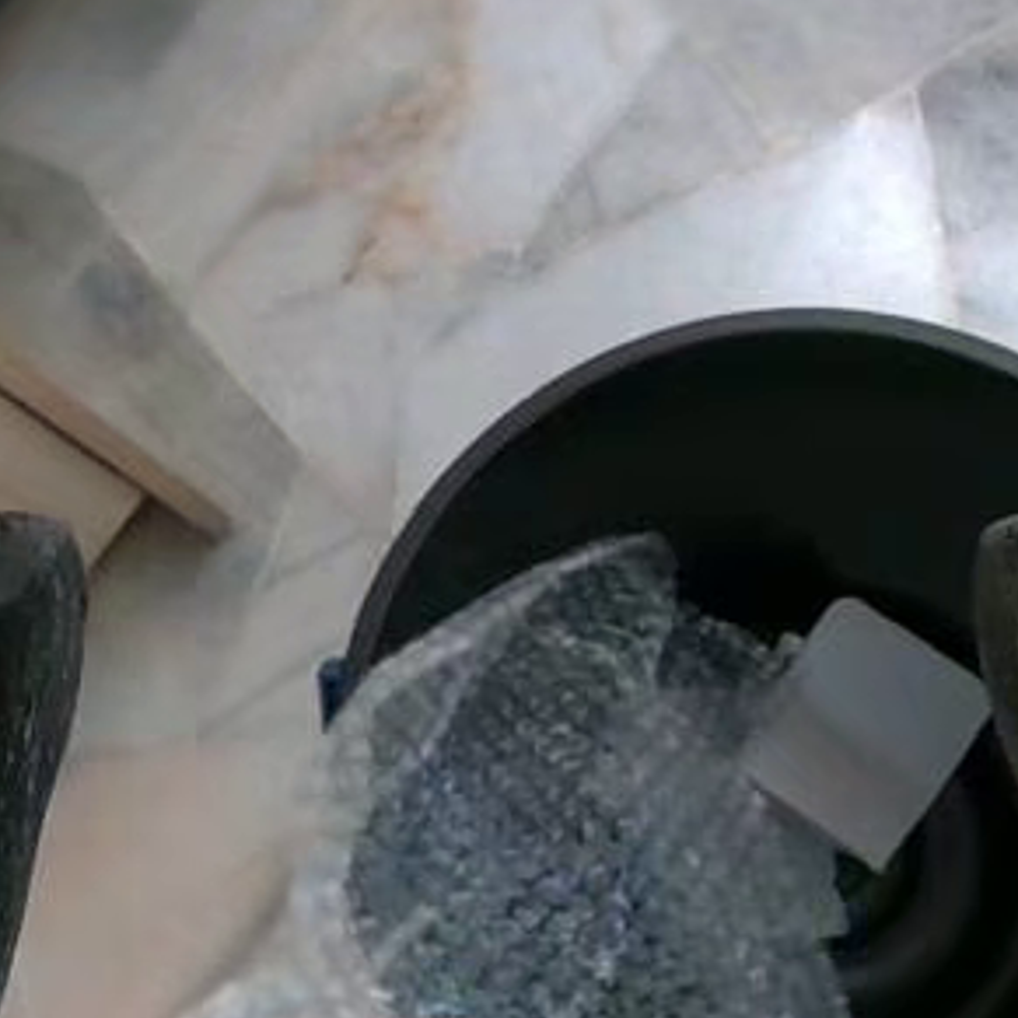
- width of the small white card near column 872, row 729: 9 centimeters
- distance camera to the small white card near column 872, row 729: 66 centimeters
